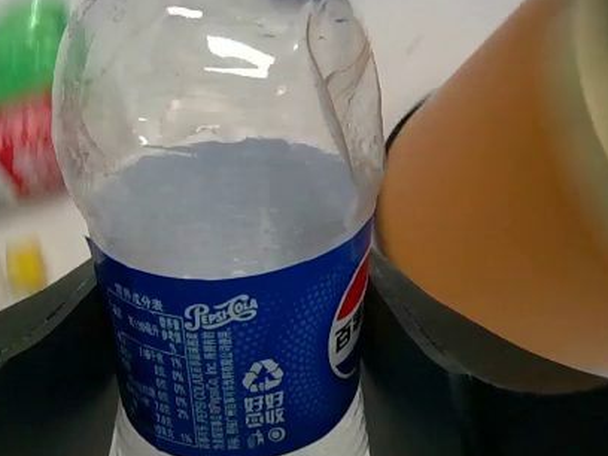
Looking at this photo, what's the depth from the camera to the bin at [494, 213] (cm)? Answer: Roughly 28.0 centimetres.
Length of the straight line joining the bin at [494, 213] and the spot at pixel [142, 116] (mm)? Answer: Roughly 222 millimetres.
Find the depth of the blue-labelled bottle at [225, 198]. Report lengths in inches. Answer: Roughly 3.6 inches.
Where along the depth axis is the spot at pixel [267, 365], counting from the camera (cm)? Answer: Roughly 10.2 centimetres.
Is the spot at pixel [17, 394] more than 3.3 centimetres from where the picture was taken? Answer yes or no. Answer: Yes.
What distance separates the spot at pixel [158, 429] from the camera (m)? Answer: Roughly 0.110 metres.
